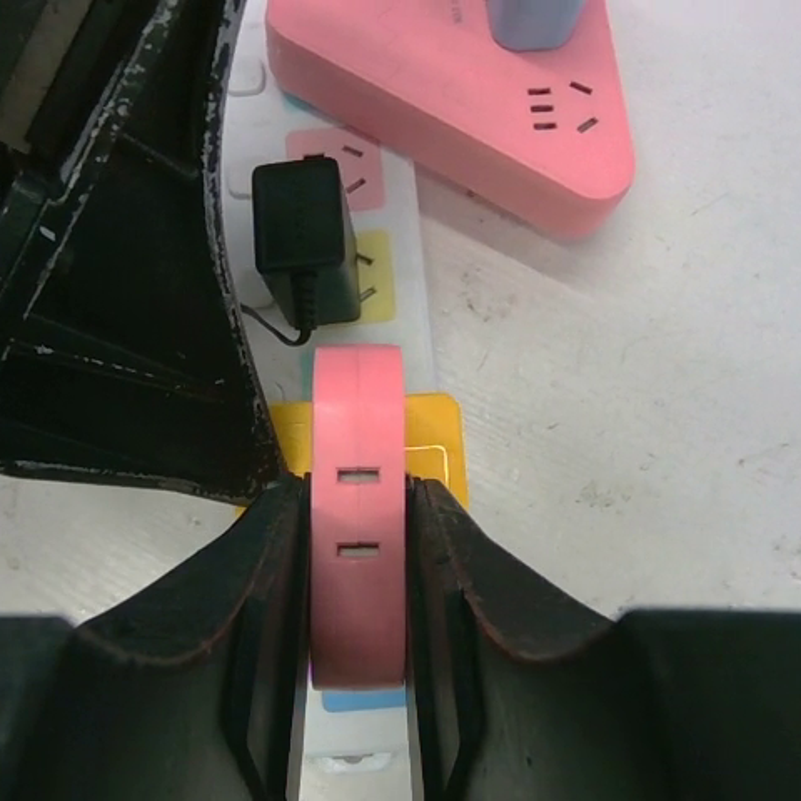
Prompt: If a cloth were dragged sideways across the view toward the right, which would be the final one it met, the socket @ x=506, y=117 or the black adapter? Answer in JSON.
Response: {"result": "the socket"}

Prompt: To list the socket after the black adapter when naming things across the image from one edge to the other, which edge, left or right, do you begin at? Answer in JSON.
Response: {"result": "left"}

